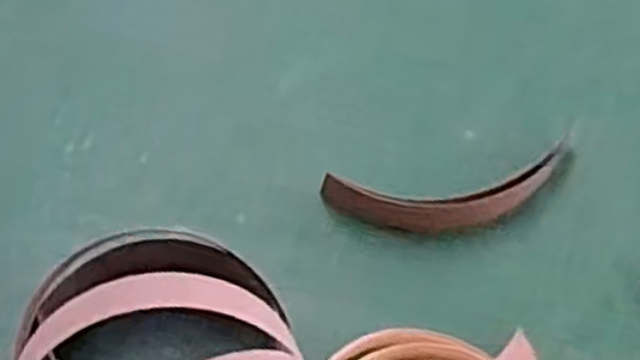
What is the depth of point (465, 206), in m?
0.525
